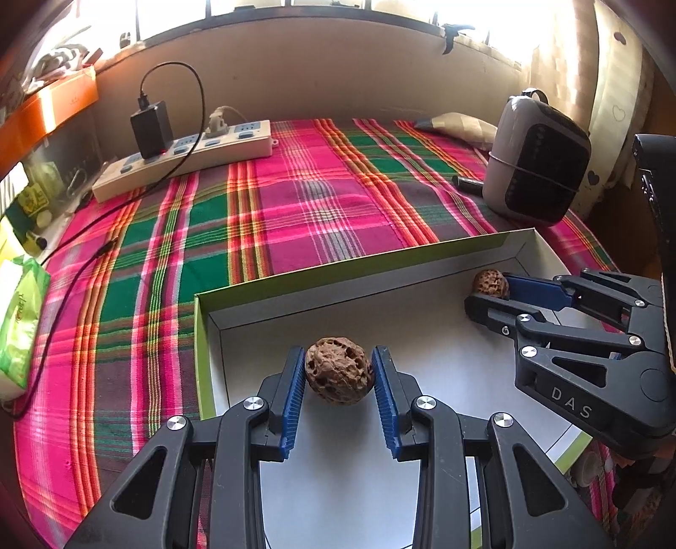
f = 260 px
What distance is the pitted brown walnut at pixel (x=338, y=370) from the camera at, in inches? 4.0 inches.
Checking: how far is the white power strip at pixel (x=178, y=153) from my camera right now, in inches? 9.2 inches.
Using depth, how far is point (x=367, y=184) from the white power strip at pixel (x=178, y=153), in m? 0.221 meters.
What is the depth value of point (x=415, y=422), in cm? 7.0 centimeters.
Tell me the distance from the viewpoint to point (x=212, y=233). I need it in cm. 18.5 centimeters.
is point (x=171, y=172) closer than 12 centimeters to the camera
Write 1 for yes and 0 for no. 0
